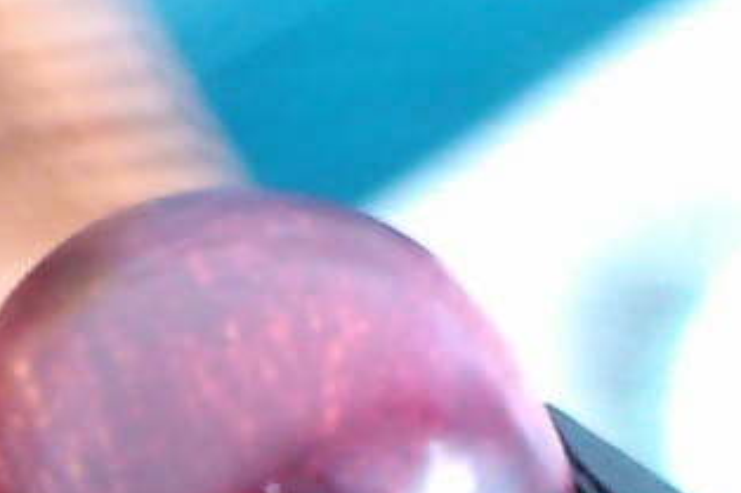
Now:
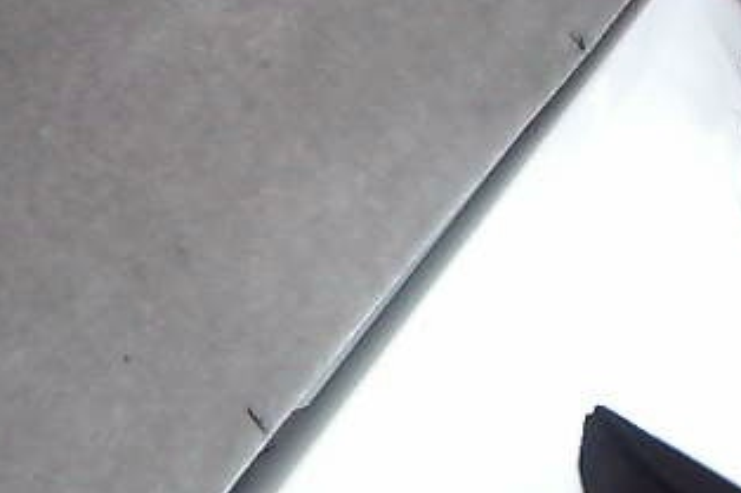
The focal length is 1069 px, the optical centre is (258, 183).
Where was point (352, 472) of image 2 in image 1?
out of view
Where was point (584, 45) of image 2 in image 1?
out of view
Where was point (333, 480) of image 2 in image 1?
out of view
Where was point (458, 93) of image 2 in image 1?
out of view
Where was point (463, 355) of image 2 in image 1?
out of view
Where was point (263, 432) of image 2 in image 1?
out of view
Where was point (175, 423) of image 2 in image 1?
out of view
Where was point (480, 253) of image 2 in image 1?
out of view
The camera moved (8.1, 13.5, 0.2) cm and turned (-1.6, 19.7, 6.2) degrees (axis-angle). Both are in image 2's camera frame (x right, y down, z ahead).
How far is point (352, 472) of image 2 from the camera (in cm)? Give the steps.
Match in image 1: out of view, so can't triangulate
Depth by eye ≈ 33.4 cm
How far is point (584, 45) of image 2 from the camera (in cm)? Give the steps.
Match in image 1: out of view, so can't triangulate
Depth by eye ≈ 44.1 cm
